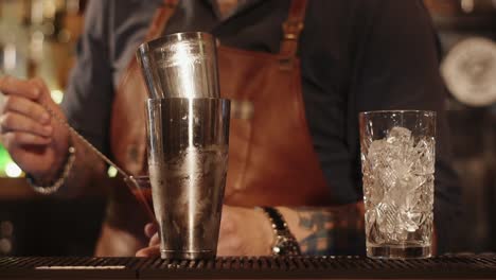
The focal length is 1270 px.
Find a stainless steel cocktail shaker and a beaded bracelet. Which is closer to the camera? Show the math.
Stainless steel cocktail shaker: pixel (186, 141), depth ≈ 123.9 cm
Beaded bracelet: pixel (59, 179), depth ≈ 181.2 cm
Compare the depths: 123.9 < 181.2
Answer: stainless steel cocktail shaker
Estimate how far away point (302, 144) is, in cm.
176.4
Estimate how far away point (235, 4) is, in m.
1.85
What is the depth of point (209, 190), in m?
1.25
